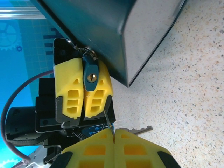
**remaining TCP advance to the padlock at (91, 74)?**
0.041 metres

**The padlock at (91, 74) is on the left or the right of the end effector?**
left

